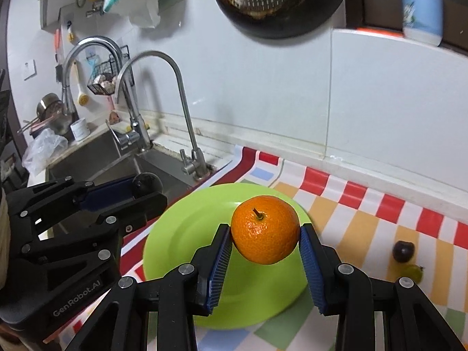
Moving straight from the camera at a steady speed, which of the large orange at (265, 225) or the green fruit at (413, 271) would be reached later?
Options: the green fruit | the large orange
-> the green fruit
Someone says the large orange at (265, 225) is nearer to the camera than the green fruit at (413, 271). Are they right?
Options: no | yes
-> yes
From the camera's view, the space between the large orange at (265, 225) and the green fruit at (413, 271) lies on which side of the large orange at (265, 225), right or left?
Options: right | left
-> right
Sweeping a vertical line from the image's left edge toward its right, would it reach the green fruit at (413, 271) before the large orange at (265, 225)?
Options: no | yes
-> no
